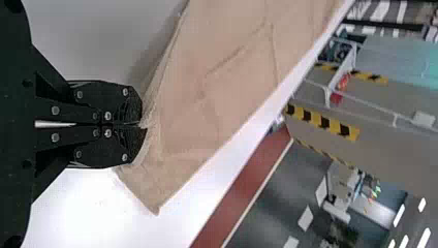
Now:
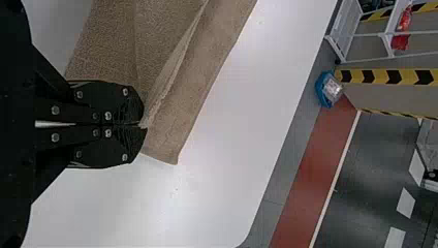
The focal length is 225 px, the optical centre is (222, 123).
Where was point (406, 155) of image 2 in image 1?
[317, 180]
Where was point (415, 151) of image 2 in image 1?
[324, 178]
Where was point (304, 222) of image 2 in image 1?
[221, 227]
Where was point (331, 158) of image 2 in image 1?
[259, 175]
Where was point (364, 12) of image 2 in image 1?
[318, 60]
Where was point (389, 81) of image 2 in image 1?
[321, 125]
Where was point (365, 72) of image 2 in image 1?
[305, 112]
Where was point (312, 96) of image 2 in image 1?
hidden
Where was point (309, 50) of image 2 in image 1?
[266, 124]
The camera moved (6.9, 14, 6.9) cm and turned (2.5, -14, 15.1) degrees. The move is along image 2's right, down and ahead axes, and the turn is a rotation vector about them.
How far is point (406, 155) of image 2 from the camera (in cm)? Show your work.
Match in image 1: (317, 180)
Lens distortion: small
Without the rotation = (317, 180) rotated by (-2.5, 14, -15.1) degrees = (408, 161)
Shift in y = 161 - 155 = 6 px, too small to triangulate
Depth by eye: about 477.9 cm
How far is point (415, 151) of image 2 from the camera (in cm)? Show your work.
Match in image 1: (324, 178)
Lens distortion: small
Without the rotation = (324, 178) rotated by (-2.5, 14, -15.1) degrees = (416, 157)
Shift in y = 157 - 151 = 6 px, too small to triangulate
Depth by eye: about 523.3 cm
